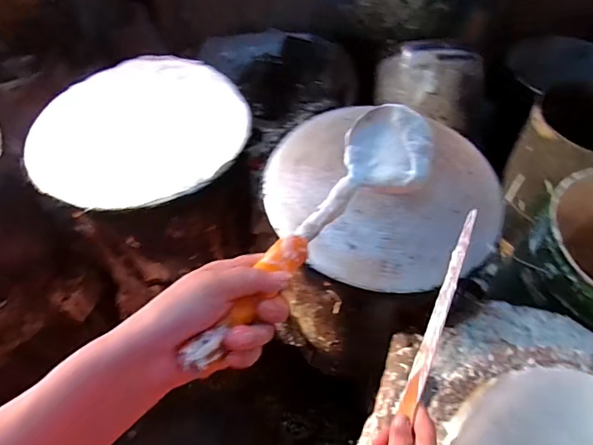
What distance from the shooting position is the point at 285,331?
935 millimetres

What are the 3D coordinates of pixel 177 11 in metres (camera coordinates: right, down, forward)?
(-0.373, -0.662, 1.380)

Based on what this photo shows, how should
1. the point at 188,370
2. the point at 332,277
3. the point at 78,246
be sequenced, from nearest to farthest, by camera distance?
the point at 188,370 < the point at 332,277 < the point at 78,246

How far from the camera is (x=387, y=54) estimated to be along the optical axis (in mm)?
1133

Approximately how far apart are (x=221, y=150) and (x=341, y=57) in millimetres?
599

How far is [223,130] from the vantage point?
2.684 feet

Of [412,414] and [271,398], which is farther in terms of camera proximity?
[271,398]

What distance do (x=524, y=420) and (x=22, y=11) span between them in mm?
1470

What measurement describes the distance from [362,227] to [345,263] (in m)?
0.069

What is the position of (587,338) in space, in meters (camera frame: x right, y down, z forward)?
(0.492, 0.196, 0.731)

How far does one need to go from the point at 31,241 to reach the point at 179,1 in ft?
2.833

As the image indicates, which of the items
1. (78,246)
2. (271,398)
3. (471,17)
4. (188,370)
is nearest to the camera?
(188,370)

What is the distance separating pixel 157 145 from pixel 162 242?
17.8 cm

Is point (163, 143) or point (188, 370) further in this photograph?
point (163, 143)

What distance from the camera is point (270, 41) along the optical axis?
4.097 ft

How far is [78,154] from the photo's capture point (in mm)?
796

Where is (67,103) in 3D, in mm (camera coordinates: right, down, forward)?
(-455, -237, 875)

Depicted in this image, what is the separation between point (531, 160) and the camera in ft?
3.282

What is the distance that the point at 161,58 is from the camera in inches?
36.53

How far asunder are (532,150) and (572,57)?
415 mm

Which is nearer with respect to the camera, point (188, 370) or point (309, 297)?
point (188, 370)

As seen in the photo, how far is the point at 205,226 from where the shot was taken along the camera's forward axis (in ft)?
2.718

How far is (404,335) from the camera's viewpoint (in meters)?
0.726
